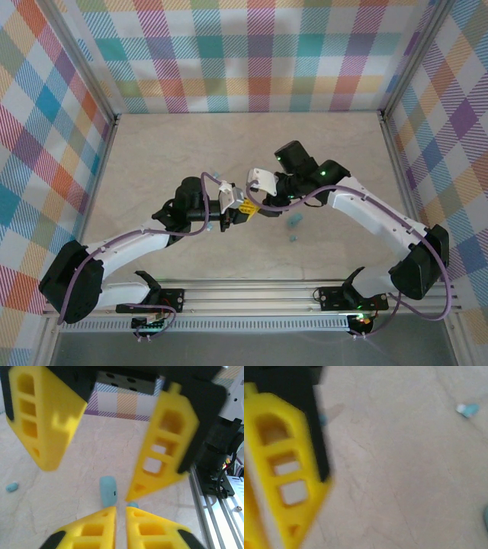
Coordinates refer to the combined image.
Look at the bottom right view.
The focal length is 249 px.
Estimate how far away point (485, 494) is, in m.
0.32
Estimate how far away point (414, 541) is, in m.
0.30
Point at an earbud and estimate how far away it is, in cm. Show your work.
Position in the image: (468, 410)
Endpoints: (457, 411), (477, 410)
Apparent size = sqrt((477 - 457)^2 + (411 - 410)^2) = 20 px
Actual size ≈ 2.6 cm
Depth = focal length * actual size / apparent size = 249 * 2.6 / 20 = 32.4 cm
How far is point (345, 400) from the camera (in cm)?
33.3
